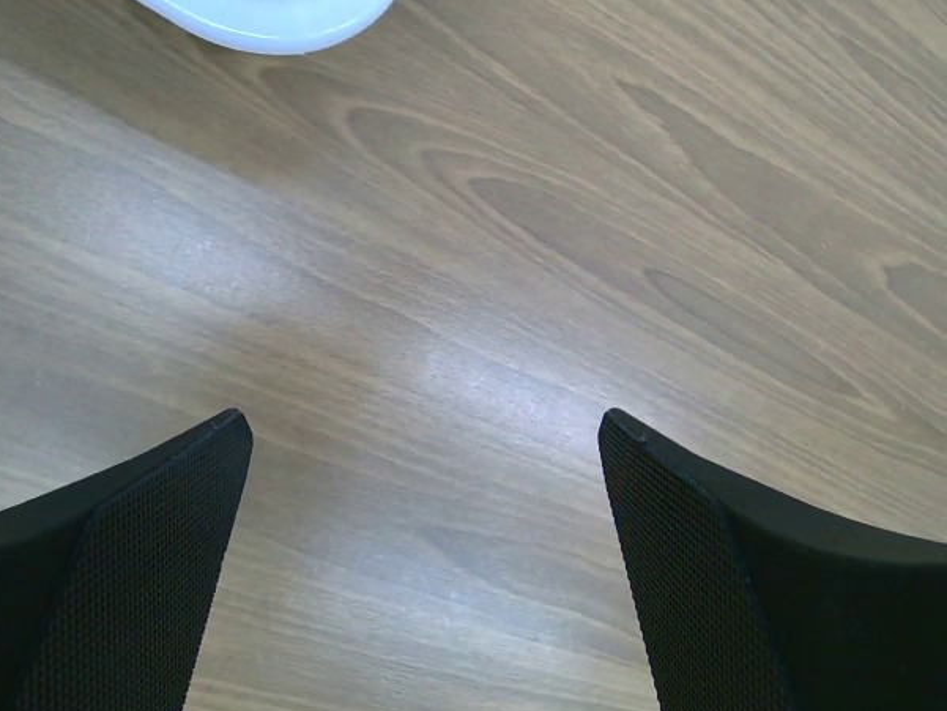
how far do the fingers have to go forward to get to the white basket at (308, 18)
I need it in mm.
65 millimetres
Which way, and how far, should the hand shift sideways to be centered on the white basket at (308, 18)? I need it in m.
0.025 metres to the left
